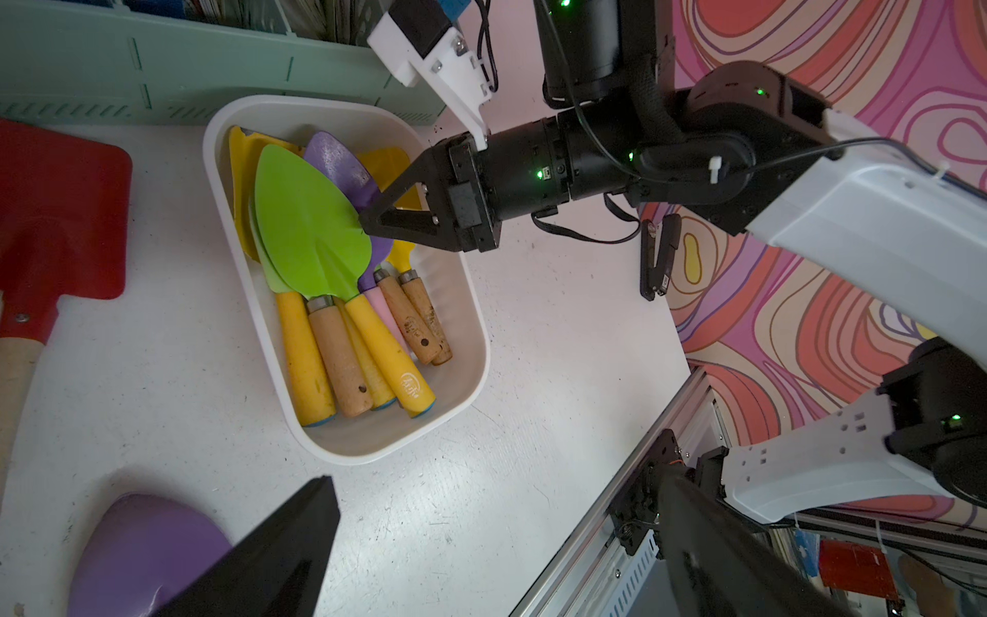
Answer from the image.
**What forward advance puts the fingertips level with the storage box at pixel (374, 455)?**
10.1 cm.

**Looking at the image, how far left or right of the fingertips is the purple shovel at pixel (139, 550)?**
Left by 20.5 cm.

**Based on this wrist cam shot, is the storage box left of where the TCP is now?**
Yes.

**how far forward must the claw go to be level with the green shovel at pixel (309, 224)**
18.4 cm.

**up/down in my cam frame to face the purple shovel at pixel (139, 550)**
Down.

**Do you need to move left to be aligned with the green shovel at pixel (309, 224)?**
Yes.

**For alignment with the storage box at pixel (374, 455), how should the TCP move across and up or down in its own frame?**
Left by 8.1 cm, down by 10.1 cm.

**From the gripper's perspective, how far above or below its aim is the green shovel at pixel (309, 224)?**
Up by 2.3 cm.

